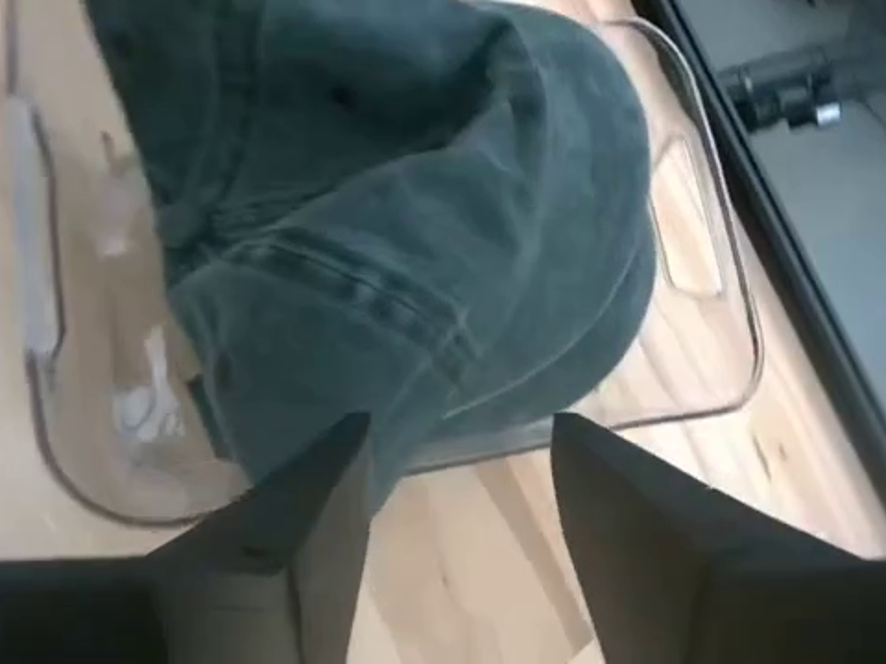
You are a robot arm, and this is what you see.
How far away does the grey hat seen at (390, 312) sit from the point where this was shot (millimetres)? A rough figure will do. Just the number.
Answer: 154
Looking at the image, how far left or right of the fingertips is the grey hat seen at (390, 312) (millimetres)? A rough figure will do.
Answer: 17 left
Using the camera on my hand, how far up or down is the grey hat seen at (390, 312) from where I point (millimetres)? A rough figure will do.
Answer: 7 up
